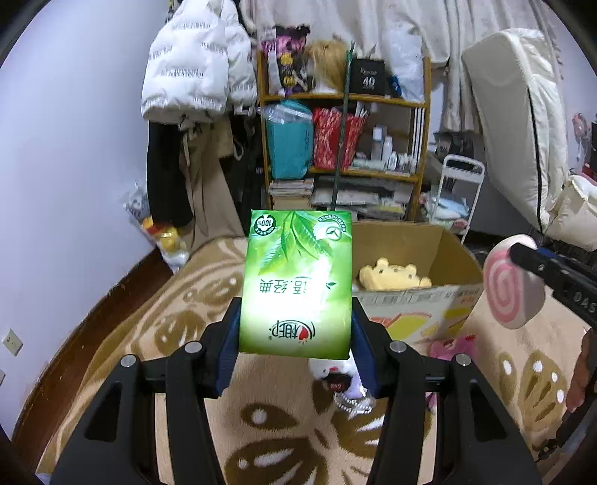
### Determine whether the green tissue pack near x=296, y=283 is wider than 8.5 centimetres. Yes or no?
No

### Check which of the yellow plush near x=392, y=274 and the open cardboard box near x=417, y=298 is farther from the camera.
The yellow plush

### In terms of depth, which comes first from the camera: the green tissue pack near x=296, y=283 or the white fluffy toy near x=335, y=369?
The green tissue pack

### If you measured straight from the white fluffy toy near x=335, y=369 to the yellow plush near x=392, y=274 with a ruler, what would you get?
0.178 metres

